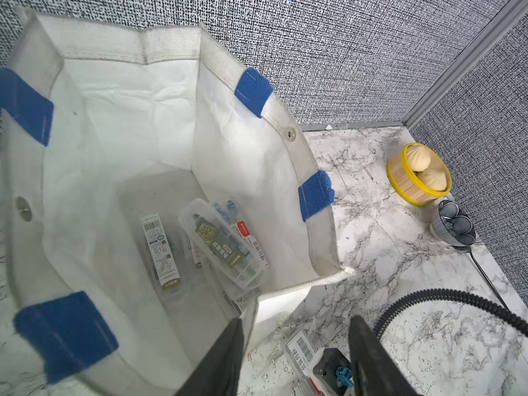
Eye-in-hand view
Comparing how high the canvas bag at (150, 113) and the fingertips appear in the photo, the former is higher.
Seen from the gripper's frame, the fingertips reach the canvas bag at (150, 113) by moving 171 millimeters to the left, 56 millimeters up and 222 millimeters forward.
